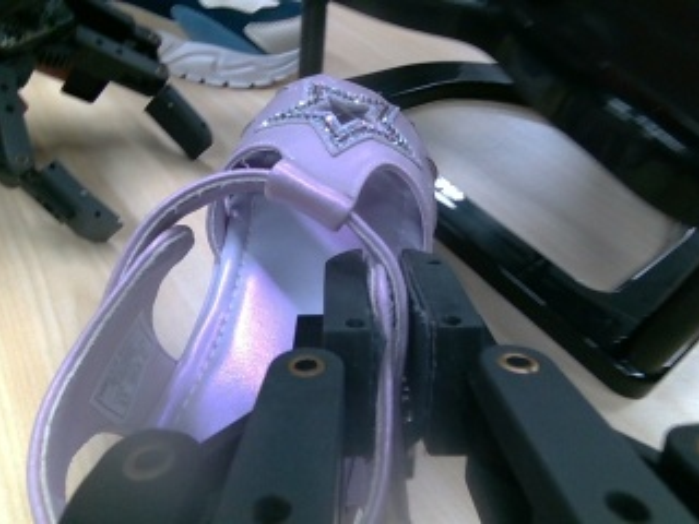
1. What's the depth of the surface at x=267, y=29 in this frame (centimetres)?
33.3 cm.
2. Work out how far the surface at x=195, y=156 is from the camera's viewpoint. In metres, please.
0.277 m.
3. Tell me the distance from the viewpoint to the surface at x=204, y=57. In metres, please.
0.337 m.
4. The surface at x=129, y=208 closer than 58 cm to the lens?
Yep.
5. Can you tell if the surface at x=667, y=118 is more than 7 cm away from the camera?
Yep.
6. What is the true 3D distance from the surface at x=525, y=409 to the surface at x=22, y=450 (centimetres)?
17.1 cm.
